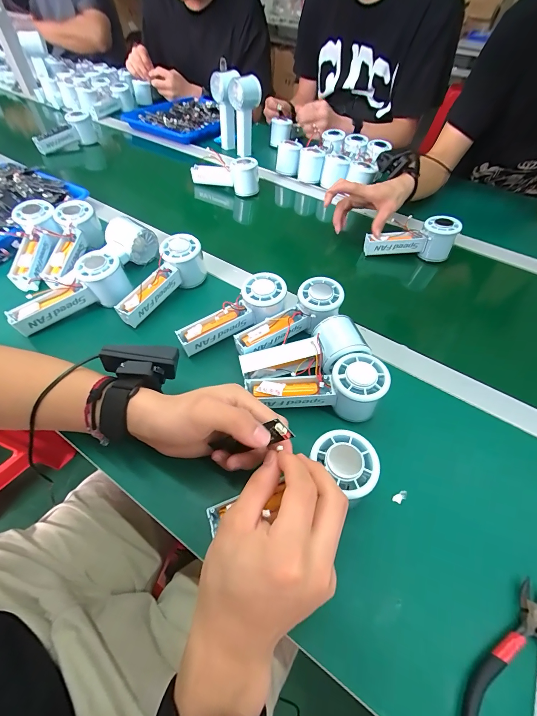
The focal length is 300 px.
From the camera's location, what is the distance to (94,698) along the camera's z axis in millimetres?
283

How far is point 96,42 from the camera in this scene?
123.6cm

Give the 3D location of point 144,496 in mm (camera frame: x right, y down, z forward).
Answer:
(-119, 133, 286)

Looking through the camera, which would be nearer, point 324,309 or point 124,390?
point 124,390

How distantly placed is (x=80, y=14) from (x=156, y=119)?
91.3 cm

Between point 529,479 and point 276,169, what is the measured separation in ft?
2.525

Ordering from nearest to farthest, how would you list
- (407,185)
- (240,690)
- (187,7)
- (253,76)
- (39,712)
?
(240,690) → (39,712) → (407,185) → (253,76) → (187,7)

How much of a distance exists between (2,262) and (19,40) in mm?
984

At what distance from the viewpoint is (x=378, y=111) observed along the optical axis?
93.6 cm

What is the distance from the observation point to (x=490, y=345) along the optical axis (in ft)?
2.459

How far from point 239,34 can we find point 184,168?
0.660 meters

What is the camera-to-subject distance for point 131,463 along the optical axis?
11.92 inches

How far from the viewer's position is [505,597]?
0.829 feet

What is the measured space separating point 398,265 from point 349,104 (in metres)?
0.812

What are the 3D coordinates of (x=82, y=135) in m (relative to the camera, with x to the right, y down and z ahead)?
(-0.487, -0.580, 0.782)

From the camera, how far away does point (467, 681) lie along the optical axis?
0.219 meters

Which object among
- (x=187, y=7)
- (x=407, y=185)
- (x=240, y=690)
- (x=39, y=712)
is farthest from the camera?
(x=187, y=7)

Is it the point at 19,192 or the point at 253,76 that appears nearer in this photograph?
the point at 19,192

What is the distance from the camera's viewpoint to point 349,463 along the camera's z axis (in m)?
0.252

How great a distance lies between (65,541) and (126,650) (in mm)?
162

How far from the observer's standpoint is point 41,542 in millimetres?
402

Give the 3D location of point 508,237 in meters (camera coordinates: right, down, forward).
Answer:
(0.549, -0.276, 0.685)
